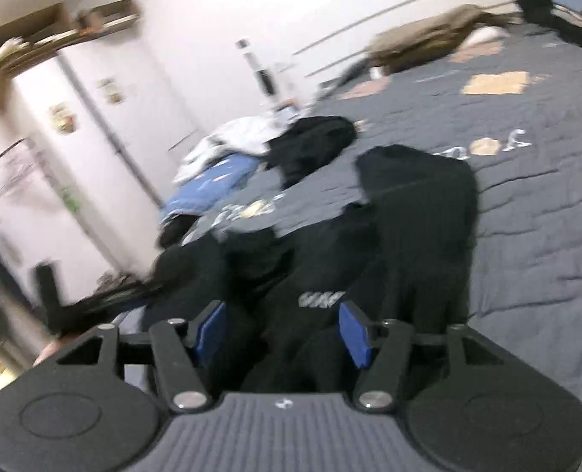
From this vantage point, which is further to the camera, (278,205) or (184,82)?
(184,82)

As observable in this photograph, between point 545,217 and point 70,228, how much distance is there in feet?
8.24

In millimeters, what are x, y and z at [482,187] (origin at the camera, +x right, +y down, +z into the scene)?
(280, -69, 396)

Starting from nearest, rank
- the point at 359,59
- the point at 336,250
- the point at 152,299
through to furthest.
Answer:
the point at 152,299
the point at 336,250
the point at 359,59

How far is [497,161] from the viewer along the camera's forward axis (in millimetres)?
418

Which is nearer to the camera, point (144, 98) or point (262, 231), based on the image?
point (262, 231)

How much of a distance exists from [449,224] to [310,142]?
0.55 meters

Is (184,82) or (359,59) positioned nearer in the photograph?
(359,59)

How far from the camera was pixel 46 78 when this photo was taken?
4.684 feet

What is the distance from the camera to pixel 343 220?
1.265 ft

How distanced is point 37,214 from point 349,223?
7.532 feet

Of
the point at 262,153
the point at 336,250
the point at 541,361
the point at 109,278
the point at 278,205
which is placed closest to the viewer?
the point at 541,361

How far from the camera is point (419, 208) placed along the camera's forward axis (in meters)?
0.34

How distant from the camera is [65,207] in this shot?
187.6 cm

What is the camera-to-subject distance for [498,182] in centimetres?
38.2

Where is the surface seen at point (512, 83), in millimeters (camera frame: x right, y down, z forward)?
(583, -395, 602)

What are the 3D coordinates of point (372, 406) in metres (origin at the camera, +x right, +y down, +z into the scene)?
(0.016, 0.034, 0.055)

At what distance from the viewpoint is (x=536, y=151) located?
14.71 inches

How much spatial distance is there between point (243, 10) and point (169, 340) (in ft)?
7.24

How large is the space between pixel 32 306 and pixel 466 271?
2247mm

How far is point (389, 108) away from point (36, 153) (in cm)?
221.6

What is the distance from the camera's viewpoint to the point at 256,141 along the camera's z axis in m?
1.23

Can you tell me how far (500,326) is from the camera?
0.23 metres
